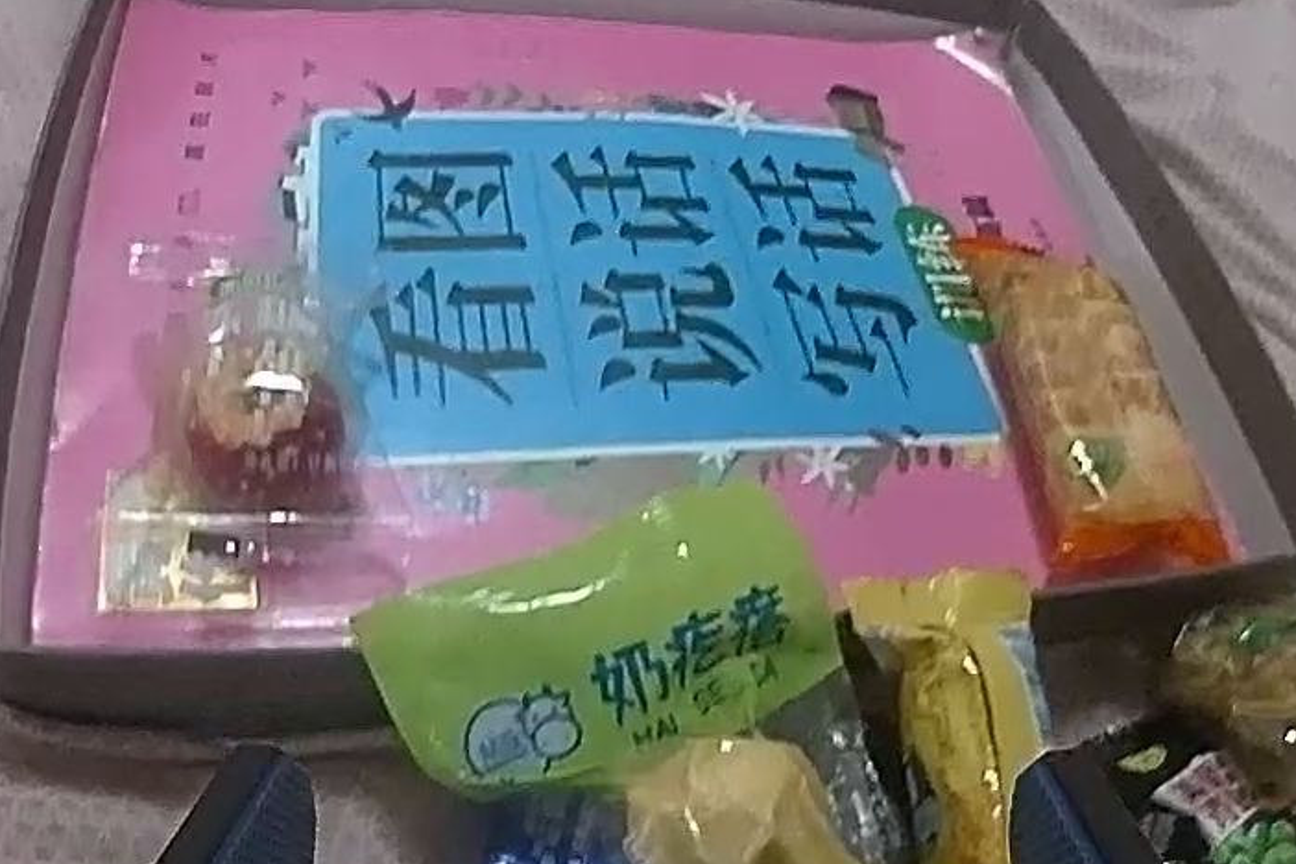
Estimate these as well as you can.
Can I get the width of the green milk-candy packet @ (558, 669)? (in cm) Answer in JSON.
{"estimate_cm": 3.8}

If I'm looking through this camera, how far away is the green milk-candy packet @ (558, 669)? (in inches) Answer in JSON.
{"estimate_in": 7.0}

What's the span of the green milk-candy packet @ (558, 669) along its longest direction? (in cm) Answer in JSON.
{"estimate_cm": 7.6}

